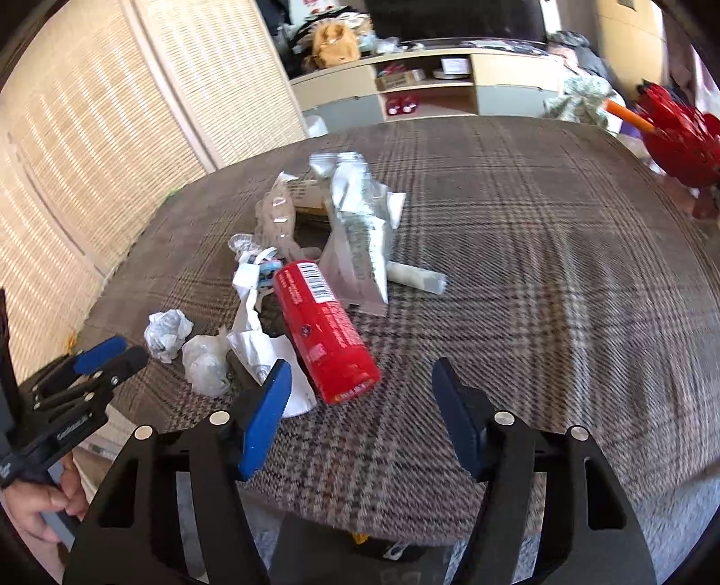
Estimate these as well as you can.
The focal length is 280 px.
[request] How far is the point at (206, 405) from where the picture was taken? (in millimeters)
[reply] 177 mm
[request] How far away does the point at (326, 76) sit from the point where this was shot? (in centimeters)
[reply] 109.4 cm
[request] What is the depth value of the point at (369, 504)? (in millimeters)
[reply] 116 mm
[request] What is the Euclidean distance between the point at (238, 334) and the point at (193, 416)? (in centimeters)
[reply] 9.6 cm
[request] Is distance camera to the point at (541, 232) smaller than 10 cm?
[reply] Nope
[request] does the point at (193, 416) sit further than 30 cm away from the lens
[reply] Nope
